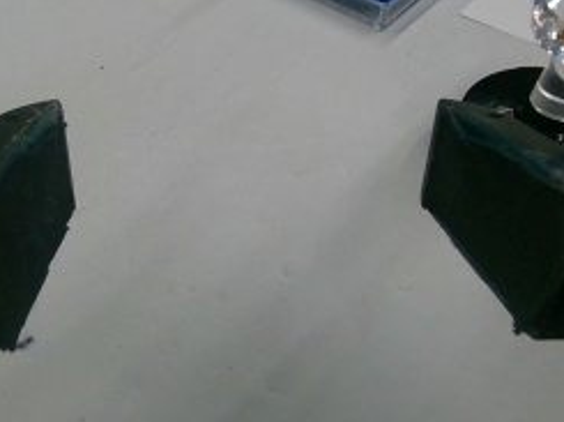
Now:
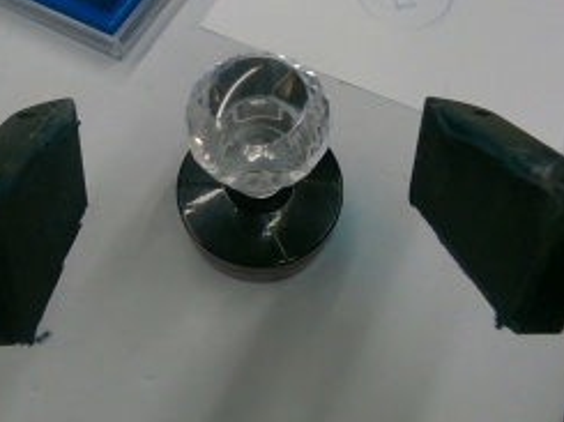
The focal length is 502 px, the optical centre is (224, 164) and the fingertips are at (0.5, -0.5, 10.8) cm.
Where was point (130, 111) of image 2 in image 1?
[388, 71]
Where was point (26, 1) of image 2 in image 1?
out of view
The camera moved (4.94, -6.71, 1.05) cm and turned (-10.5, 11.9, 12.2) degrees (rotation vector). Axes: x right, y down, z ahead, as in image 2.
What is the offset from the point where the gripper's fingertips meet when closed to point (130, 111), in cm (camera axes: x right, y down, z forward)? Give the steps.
Same point in image 1: (388, 71)
Lens distortion: small
With the camera's turn undone = (388, 71) rotated by (10.5, -11.9, -12.2) degrees = (252, -45)
Disparity in y = -45 - 111 = -156 px
Pixels from centre = -45 - 164 = -209 px
Depth = (focal length · move down - pixels from centre · move ahead) / disparity = (502 · (-6.71) - (-209) · 1.05) / (-156) = (-3368.42 - (-219.45)) / (-156) = -3148.97 / (-156) = 20.2 cm
Right of the camera = (x - centre x) · depth / focal length = (130 - 224) · 20.2 / 502 = -3.8 cm
Down from the camera = (y - centre y) · depth / focal length = (111 - 164) · 20.2 / 502 = -2.1 cm
From the fingertips = (right, down, depth) - fingertips = (-3.8, -2.1, 20.2) - (0.5, -0.5, 10.8) = (-4.3, -1.6, 9.4) cm
Between the fingers? no
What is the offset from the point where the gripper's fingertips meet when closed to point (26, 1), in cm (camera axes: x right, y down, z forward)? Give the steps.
Same point in image 1: out of view, so can't triangulate
Estimated depth ≈ 21.2 cm
Right of the camera = (x - centre x) · depth / focal length = (26 - 224) · 21.2 / 502 = -8.4 cm
Down from the camera = (y - centre y) · depth / focal length = (1 - 164) · 21.2 / 502 = -6.9 cm
From the fingertips = (right, down, depth) - fingertips = (-8.4, -6.9, 21.2) - (0.5, -0.5, 10.8) = (-8.9, -6.4, 10.4) cm
Between the fingers? no
